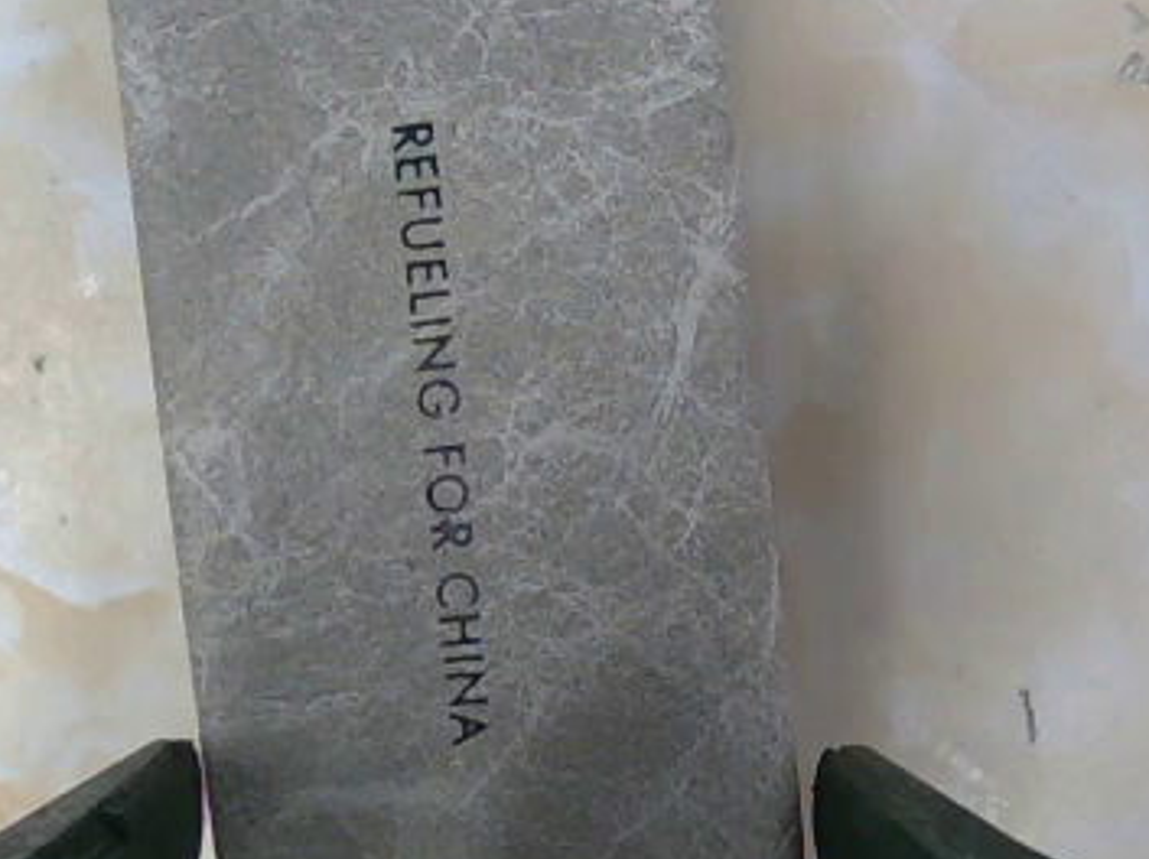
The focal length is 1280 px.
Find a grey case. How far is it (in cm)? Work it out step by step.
Pixel: (421, 30)
Endpoints: (173, 485), (755, 420)
Size in pixels = √((755 - 173)² + (485 - 420)²) = 586 px
Physical size ≈ 6.3 cm
Depth = focal length · physical size / size in pixels = 1280 · 6.3 / 586 = 13.8 cm
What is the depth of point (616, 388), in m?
0.134
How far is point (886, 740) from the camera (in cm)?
16.9
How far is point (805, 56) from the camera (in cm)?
16.2
